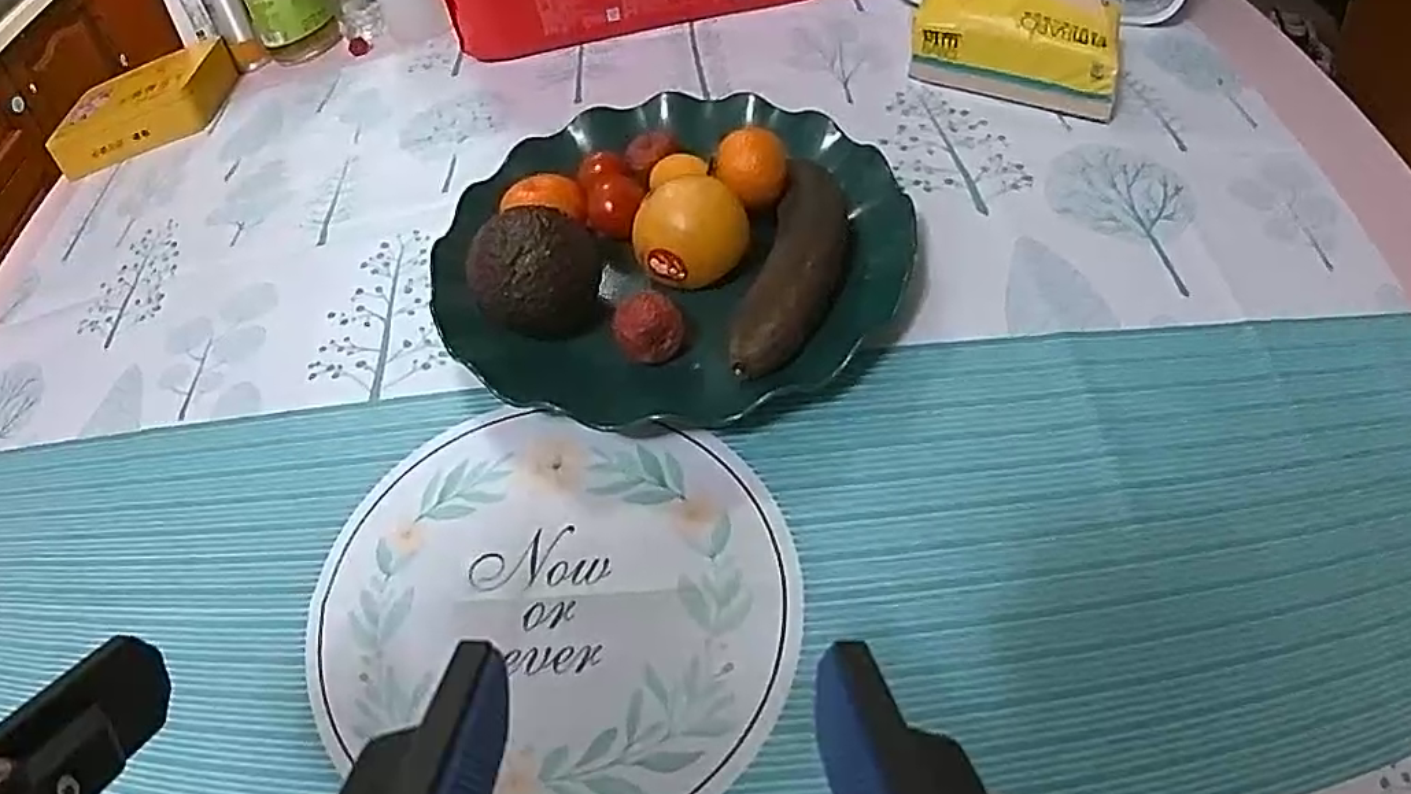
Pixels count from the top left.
If your backpack had only a little room left, which would be easier to squeeze in: the yellow tissue pack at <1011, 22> or the small yellow fruit at <691, 226>? Answer: The small yellow fruit.
Rotate the picture 90 degrees clockwise. Does the small red fruit at <645, 325> end up below or above the yellow tissue pack? Answer: Above.
If this photo were printed on thin paper and viewed through the back against a light, would the yellow tissue pack appear to the right or left of the small red fruit at <645, 325>? Answer: Left.
